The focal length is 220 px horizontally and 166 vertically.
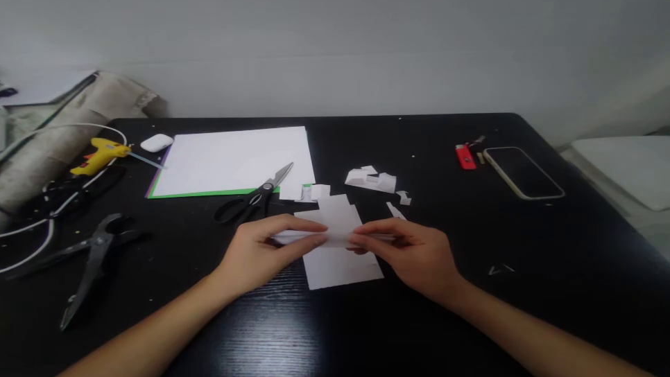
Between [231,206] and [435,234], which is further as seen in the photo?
[231,206]

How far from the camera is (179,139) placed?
0.45m

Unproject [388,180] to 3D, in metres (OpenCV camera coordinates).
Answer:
(0.093, -0.020, 0.403)

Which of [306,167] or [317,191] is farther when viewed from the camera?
[306,167]

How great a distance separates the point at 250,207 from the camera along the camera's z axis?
0.36 m

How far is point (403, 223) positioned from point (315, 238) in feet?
0.33

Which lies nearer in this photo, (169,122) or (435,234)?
(435,234)

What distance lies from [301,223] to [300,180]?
170mm

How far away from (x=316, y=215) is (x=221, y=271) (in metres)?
0.17

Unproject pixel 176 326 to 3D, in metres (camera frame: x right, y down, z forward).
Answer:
(-0.150, 0.174, 0.199)

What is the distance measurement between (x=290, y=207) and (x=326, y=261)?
0.412 feet

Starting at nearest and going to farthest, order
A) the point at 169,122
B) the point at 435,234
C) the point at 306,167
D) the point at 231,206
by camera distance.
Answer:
the point at 435,234
the point at 231,206
the point at 306,167
the point at 169,122

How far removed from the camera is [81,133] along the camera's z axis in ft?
1.38

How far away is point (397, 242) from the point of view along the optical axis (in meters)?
0.28

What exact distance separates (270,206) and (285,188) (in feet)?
0.16

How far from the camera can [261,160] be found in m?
0.42

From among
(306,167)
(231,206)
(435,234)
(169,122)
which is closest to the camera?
(435,234)

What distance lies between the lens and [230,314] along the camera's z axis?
532 mm

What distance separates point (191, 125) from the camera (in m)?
0.76

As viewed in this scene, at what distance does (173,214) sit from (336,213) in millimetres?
275

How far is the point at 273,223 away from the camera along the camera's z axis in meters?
0.23

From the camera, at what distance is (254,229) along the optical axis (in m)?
0.23

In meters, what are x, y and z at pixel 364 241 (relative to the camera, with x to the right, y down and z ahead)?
(0.032, 0.079, 0.256)
